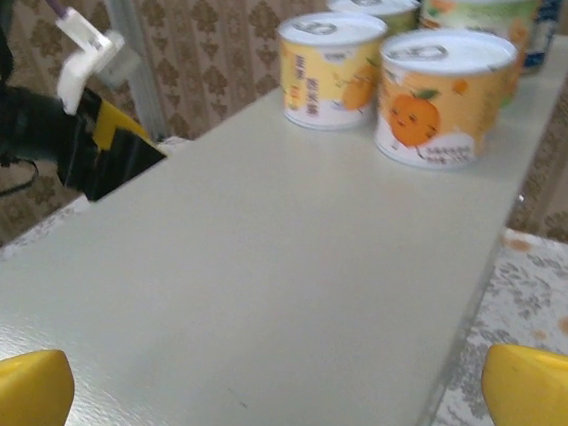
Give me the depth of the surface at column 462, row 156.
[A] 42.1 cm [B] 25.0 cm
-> [B]
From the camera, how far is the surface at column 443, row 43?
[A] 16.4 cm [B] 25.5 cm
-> [B]
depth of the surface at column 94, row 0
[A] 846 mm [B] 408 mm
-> [A]
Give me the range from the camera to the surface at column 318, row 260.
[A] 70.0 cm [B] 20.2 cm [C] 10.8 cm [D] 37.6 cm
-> [B]
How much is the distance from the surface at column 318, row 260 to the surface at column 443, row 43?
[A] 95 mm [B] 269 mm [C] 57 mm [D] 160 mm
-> [D]
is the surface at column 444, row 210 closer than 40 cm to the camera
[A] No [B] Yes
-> [B]
